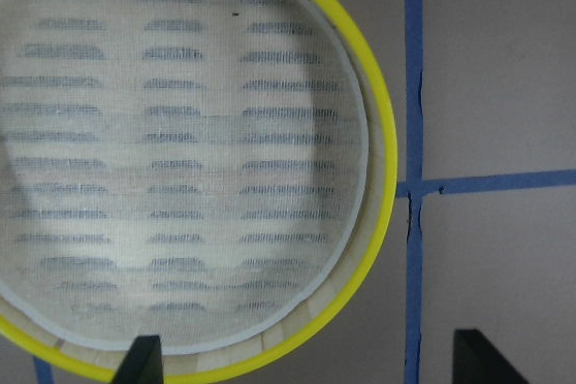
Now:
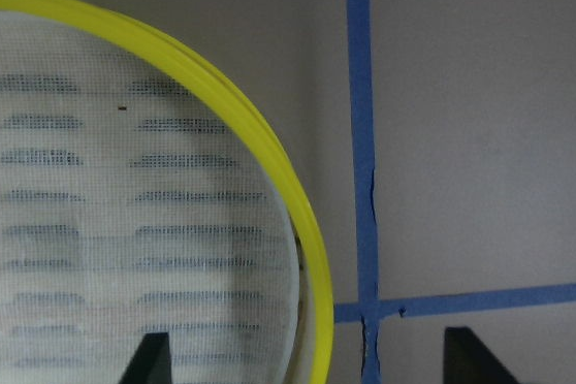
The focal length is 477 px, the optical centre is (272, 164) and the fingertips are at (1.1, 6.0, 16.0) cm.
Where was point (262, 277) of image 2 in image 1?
[337, 149]
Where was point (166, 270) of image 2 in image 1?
[265, 143]
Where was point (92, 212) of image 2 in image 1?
[211, 96]
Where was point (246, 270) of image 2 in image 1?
[325, 144]
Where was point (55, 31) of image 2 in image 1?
out of view
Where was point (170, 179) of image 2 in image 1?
[270, 70]
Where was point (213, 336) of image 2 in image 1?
[298, 195]
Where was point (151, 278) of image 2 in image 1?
[253, 149]
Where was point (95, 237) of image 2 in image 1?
[213, 116]
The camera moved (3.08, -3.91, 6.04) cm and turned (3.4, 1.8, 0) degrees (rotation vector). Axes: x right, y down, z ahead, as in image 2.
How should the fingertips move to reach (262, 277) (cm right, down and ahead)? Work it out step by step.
Same point in image 1: (337, 149)
Lens distortion: small
With the camera's turn undone = (337, 149) rotated by (-3.4, -1.8, 0) degrees = (322, 177)
Shift in y = 177 − 277 = -100 px
Pixels from centre = 177 − 164 = 13 px
Depth = (focal length × move down − pixels from centre × move ahead) ÷ shift = (477 × (-3.91) − 13 × 6.04) ÷ (-100) = (-1865.07 − 78.52) ÷ (-100) = -1943.59 ÷ (-100) = 19.4 cm
Right of the camera = (x − centre x) × depth ÷ focal length = (262 − 272) × 19.4 ÷ 477 = -0.4 cm
Down from the camera = (y − centre y) × depth ÷ focal length = (277 − 164) × 19.4 ÷ 477 = 4.6 cm
Offset = (right, down, depth) − fingertips = (-0.4, 4.6, 19.4) − (1.1, 6.0, 16.0) = (-1.5, -1.4, 3.4) cm
Between the fingers? no
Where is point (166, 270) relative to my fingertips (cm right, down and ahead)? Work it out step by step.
Same point in image 1: (265, 143)
Lens distortion: small
With the camera's turn undone = (265, 143) rotated by (-3.4, -1.8, 0) degrees = (250, 171)
Shift in y = 171 − 270 = -99 px
Pixels from centre = 171 − 164 = 7 px
Depth = (focal length × move down − pixels from centre × move ahead) ÷ shift = (477 × (-3.91) − 7 × 6.04) ÷ (-99) = (-1865.07 − 42.28) ÷ (-99) = -1907.35 ÷ (-99) = 19.3 cm
Right of the camera = (x − centre x) × depth ÷ focal length = (166 − 272) × 19.3 ÷ 477 = -4.3 cm
Down from the camera = (y − centre y) × depth ÷ focal length = (270 − 164) × 19.3 ÷ 477 = 4.3 cm
Offset = (right, down, depth) − fingertips = (-4.3, 4.3, 19.3) − (1.1, 6.0, 16.0) = (-5.4, -1.7, 3.3) cm
Between the fingers? no
